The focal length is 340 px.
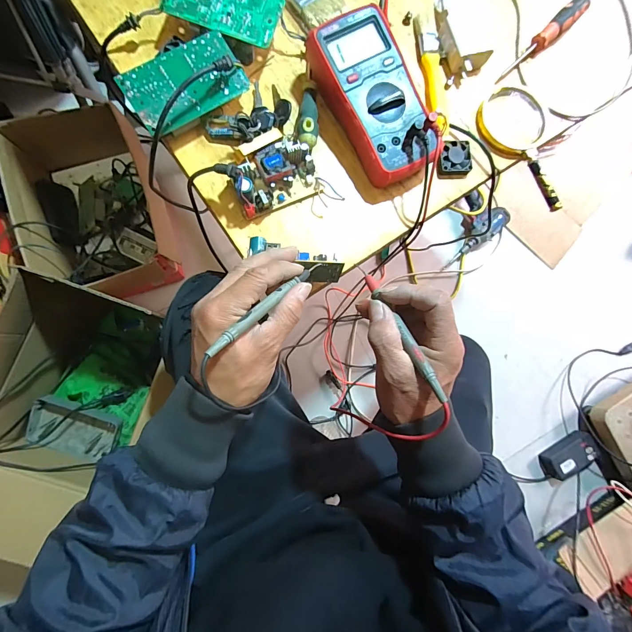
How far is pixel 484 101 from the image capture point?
441mm

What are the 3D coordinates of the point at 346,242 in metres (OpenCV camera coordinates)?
(0.036, -0.087, 0.403)

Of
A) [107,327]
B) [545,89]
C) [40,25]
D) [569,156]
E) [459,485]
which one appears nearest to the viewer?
[459,485]

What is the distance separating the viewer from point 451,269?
991mm

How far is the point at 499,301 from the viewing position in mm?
1016

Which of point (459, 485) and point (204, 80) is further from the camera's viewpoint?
point (204, 80)

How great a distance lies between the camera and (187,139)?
1.301 feet

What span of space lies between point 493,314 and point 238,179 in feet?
2.97

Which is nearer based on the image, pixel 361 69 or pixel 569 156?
pixel 361 69

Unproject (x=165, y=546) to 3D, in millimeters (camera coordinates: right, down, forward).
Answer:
(-109, 168, 251)

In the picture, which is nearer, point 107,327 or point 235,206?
point 235,206

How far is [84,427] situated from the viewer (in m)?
0.69

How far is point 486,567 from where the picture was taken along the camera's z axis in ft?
0.95

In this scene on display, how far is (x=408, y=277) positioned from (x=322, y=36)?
0.69 m

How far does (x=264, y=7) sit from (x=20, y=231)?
66.1cm

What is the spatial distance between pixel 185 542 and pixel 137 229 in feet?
2.53

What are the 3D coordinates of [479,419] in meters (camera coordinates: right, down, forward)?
(0.261, 0.165, 0.549)

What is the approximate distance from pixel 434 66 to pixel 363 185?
0.585ft

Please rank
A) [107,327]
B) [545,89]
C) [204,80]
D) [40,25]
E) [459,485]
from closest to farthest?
[459,485]
[204,80]
[545,89]
[40,25]
[107,327]

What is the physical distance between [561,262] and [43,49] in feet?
4.43

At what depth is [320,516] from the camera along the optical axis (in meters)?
0.39

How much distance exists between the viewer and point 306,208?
40.3 centimetres

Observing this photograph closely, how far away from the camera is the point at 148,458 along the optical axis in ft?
0.89
